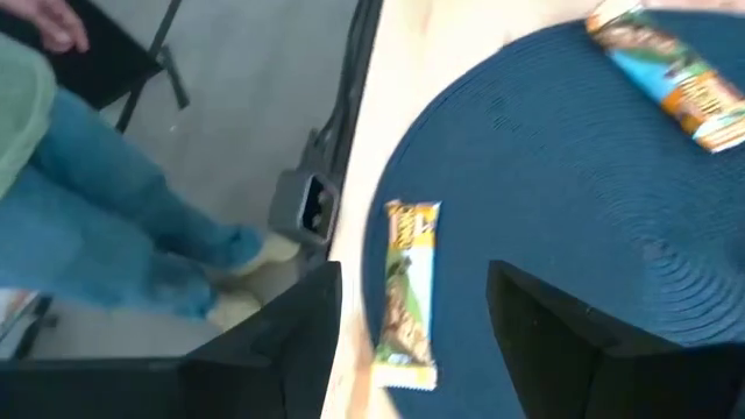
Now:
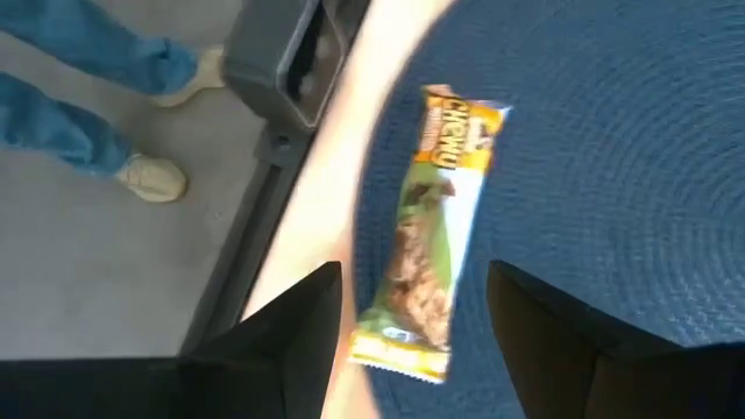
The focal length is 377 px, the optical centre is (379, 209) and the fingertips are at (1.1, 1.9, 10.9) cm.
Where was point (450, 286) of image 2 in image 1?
[424, 320]
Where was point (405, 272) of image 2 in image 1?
[394, 317]
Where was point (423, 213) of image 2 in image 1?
[397, 279]
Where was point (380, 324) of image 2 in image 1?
[386, 354]
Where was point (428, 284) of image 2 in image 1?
[409, 321]
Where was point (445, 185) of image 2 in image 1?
[406, 260]
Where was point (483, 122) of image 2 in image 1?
[423, 216]
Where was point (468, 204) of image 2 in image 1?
[426, 267]
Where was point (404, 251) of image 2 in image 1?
[391, 305]
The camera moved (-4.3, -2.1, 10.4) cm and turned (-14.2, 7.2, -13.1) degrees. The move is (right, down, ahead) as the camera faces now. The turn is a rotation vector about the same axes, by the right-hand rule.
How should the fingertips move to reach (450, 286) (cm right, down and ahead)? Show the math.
In image 1: (424, 320)
Lens distortion: small
With the camera's turn undone = (424, 320) rotated by (14.2, -7.2, 13.1) degrees = (361, 226)
Parallax in x = 361 - 450 = -89 px
Pixels from centre = 361 - 379 = -18 px
Depth = (focal length × move right - pixels from centre × move ahead) / parallax = (377 × (-4.3) - (-18) × 10.4) / (-89) = (-1621.1 - (-187.2)) / (-89) = -1433.9 / (-89) = 16.1 cm
Right of the camera = (x - centre x) × depth / focal length = (450 - 379) × 16.1 / 377 = 3.0 cm
Down from the camera = (y - centre y) × depth / focal length = (286 - 209) × 16.1 / 377 = 3.3 cm
Offset = (right, down, depth) - fingertips = (3.0, 3.3, 16.1) - (1.1, 1.9, 10.9) = (1.9, 1.4, 5.2) cm
If I closed now, would that point be between the fingertips? no
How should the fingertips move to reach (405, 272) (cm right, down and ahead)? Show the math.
In image 1: (394, 317)
Lens distortion: small
With the camera's turn undone = (394, 317) rotated by (14.2, -7.2, 13.1) degrees = (333, 217)
Parallax in x = 333 - 405 = -72 px
Pixels from centre = 333 - 379 = -46 px
Depth = (focal length × move right - pixels from centre × move ahead) / parallax = (377 × (-4.3) - (-46) × 10.4) / (-72) = (-1621.1 - (-478.4)) / (-72) = -1142.7 / (-72) = 15.9 cm
Right of the camera = (x - centre x) × depth / focal length = (405 - 379) × 15.9 / 377 = 1.1 cm
Down from the camera = (y - centre y) × depth / focal length = (272 - 209) × 15.9 / 377 = 2.7 cm
Offset = (right, down, depth) - fingertips = (1.1, 2.7, 15.9) - (1.1, 1.9, 10.9) = (0.0, 0.8, 5.0) cm
If I closed now, would that point be between the fingertips? no
